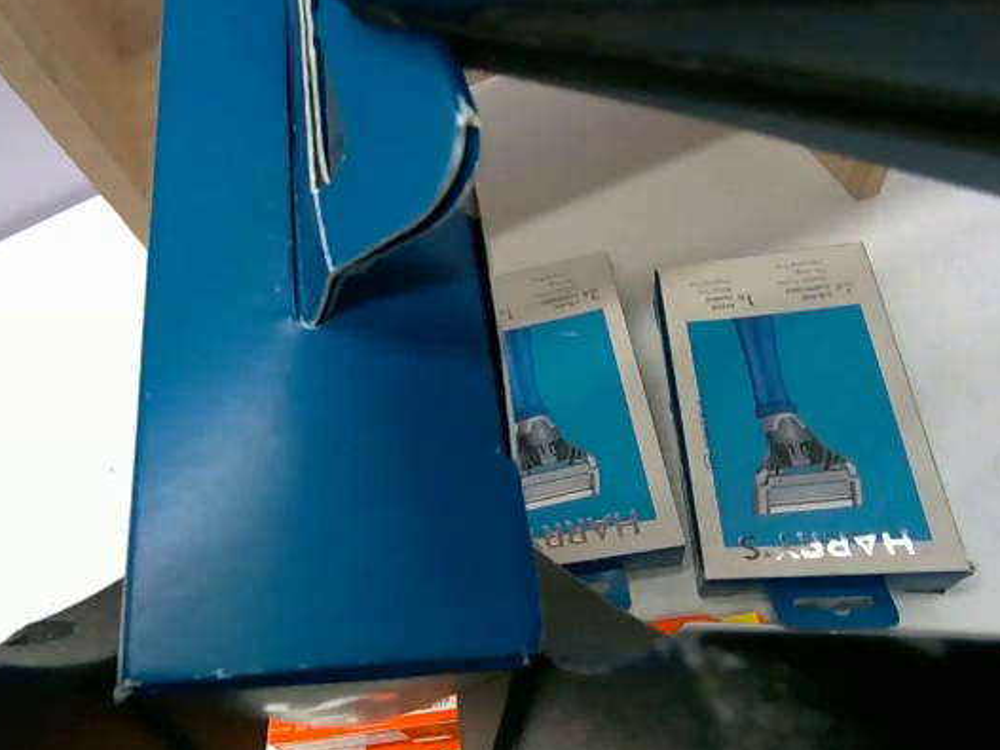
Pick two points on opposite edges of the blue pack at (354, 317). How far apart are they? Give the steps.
True size ≈ 3.9 cm
Endpoints: (147, 317), (492, 317)
Apparent size = 492 - 147 = 345 px
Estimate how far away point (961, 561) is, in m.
0.328
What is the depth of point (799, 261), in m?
0.419
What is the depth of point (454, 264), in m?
0.087
